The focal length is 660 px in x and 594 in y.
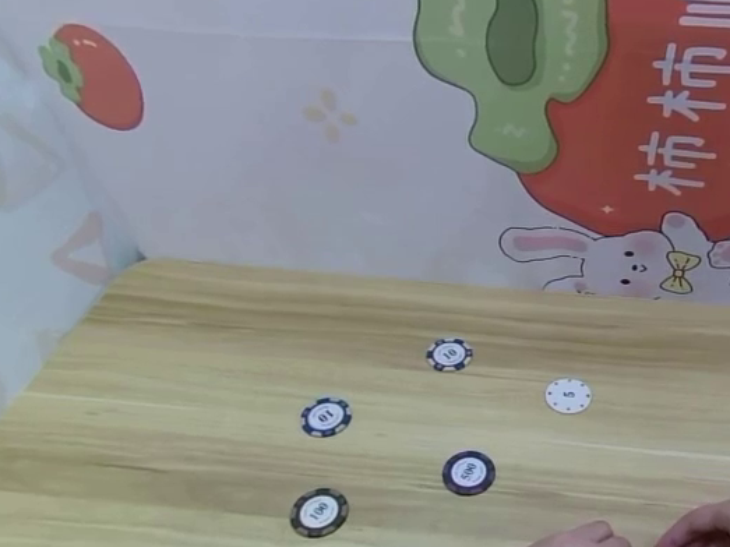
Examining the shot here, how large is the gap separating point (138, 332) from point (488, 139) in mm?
368

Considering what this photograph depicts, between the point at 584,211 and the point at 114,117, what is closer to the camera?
the point at 584,211

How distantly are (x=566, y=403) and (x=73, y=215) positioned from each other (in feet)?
1.56

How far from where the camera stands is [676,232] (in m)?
0.53

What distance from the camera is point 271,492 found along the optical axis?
50.5cm

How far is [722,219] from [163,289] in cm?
52.1

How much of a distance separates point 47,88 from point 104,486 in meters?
0.35

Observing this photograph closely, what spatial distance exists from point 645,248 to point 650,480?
0.23 meters

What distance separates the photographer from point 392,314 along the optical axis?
0.62m

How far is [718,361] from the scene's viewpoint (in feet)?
1.69

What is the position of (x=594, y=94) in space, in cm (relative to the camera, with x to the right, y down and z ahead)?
(16.7, -14.9, 47.0)

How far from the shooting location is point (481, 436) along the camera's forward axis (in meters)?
0.51

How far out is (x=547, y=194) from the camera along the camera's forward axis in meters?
0.55

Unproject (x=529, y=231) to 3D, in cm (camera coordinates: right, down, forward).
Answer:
(14.5, -4.3, 58.0)

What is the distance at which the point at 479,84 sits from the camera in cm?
49.3

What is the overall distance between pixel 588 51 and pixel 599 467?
13.36 inches

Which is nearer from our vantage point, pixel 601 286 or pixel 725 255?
pixel 725 255

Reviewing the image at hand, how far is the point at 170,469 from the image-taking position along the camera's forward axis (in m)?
0.54

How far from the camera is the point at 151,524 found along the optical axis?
506 mm

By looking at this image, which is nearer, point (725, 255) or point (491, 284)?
point (725, 255)

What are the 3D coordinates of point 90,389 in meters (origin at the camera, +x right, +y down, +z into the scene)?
(-0.216, 0.108, 0.616)
